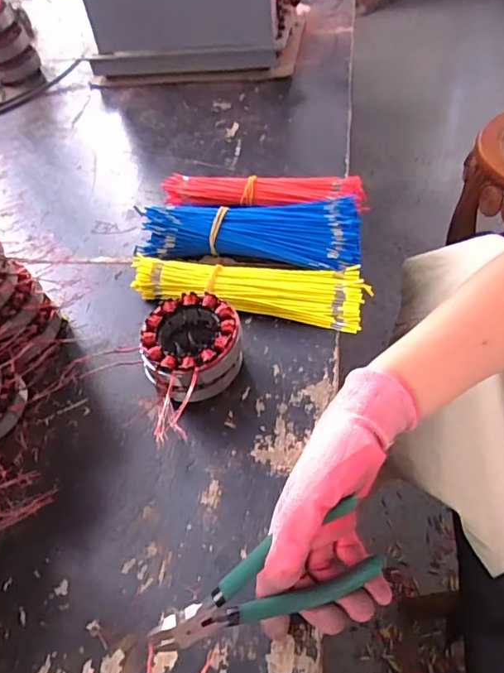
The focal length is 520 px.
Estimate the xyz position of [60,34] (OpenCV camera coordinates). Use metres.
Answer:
(-0.381, -0.599, 1.089)

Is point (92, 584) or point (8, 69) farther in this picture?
point (8, 69)

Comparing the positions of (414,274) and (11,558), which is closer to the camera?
(11,558)

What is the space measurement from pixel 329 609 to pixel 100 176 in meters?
0.626

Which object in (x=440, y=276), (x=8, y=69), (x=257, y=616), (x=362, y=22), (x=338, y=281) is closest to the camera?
(x=257, y=616)

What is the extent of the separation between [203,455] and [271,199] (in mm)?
329

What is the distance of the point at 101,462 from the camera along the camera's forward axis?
458 mm

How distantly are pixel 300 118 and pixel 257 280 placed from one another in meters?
0.356

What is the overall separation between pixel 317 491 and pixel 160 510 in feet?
0.575

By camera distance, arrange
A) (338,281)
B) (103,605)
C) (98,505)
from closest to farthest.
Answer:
(103,605) → (98,505) → (338,281)

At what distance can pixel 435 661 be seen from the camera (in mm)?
776

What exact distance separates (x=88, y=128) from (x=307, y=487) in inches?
28.80

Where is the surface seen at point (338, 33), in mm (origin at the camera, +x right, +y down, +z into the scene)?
(151, -529, 946)

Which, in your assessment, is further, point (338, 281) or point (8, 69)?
point (8, 69)

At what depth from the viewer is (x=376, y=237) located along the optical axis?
141.3cm

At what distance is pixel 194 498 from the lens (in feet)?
1.368

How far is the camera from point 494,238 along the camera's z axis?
1.865 feet

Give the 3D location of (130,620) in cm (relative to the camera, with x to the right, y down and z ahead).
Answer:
(-8.7, 20.2, 36.4)

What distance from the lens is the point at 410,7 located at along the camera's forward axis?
240.8 centimetres

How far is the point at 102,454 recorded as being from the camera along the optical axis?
18.22 inches

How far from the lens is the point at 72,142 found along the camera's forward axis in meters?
0.805

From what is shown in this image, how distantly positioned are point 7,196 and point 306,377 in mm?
521

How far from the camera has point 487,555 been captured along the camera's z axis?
18.43 inches
